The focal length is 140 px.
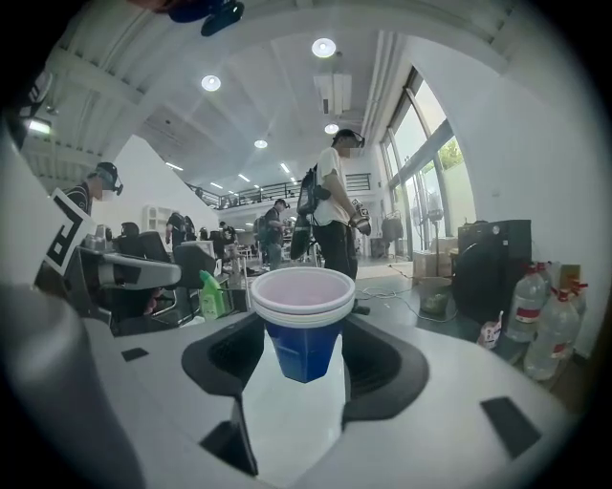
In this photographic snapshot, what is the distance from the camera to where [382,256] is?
458.9 centimetres

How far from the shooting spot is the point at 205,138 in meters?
4.418

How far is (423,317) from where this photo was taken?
1.085 metres

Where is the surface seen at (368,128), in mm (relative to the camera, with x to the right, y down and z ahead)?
(2092, -3861, 3914)

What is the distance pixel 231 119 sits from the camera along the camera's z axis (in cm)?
396.5

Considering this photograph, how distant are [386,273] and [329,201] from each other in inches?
93.13

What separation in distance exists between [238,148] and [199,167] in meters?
2.557

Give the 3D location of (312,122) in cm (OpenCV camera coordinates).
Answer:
(21.0, -447.2, 447.9)

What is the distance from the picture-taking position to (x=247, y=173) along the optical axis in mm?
6974

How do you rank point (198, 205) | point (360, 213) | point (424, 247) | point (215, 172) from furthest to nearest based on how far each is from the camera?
point (215, 172), point (198, 205), point (424, 247), point (360, 213)

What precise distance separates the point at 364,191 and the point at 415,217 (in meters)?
2.589

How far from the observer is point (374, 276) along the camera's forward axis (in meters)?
2.609

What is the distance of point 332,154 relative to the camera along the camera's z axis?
99.3cm

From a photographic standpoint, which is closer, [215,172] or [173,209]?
[173,209]

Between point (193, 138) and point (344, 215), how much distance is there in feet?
23.383

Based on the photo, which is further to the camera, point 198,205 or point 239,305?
point 198,205

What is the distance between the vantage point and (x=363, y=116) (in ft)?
12.780
